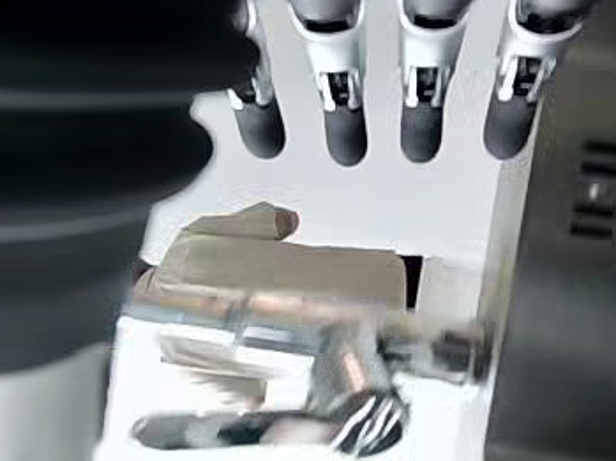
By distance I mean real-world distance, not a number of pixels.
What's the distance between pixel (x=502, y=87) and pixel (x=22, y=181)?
~121 millimetres
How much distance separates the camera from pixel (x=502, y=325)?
That's 355 millimetres.
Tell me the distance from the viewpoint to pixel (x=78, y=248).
Close to 76 millimetres.
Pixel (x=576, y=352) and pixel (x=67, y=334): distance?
I get 345 millimetres.
